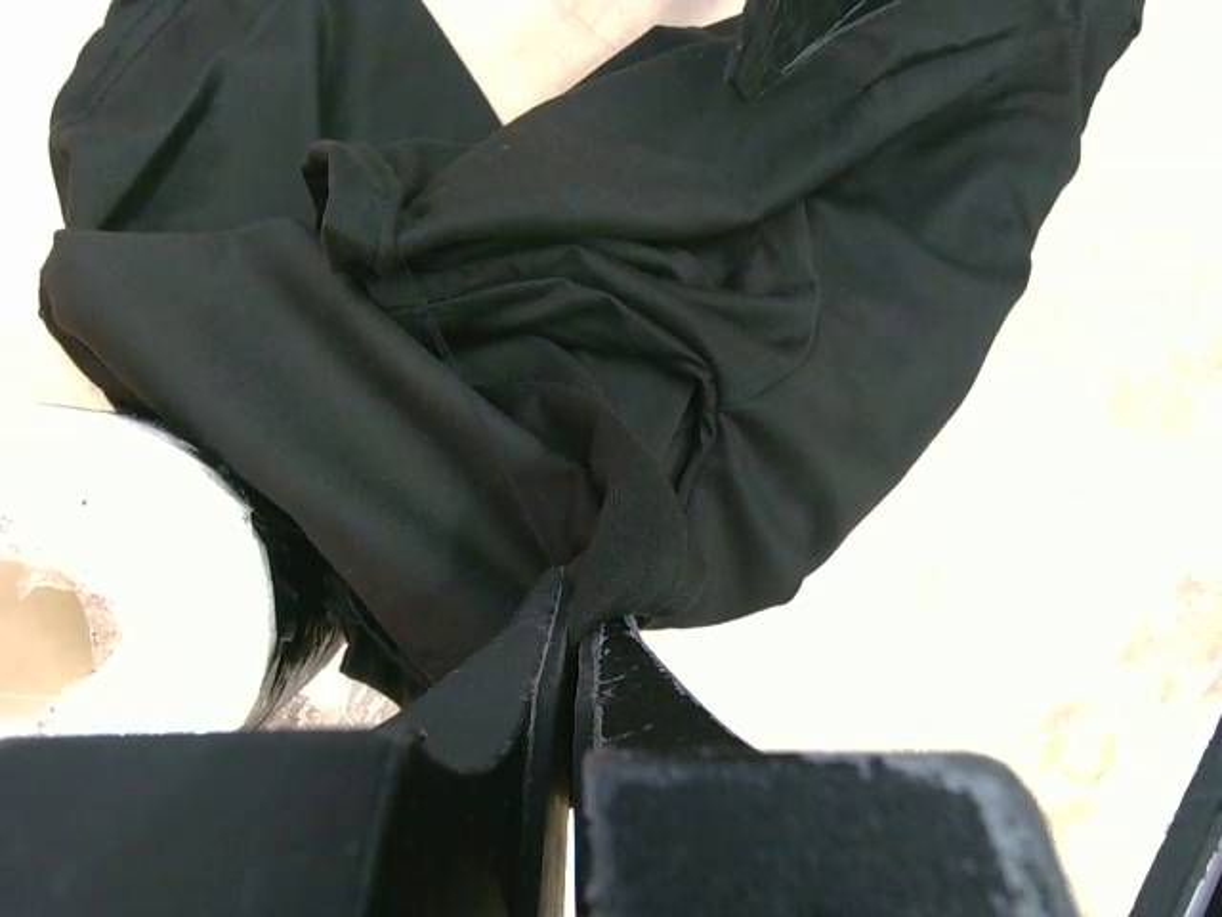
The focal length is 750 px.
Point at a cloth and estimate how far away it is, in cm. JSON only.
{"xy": [634, 335], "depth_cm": 22.3}
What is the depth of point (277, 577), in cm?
17.2
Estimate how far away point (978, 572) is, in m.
0.308
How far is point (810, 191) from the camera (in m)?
0.275
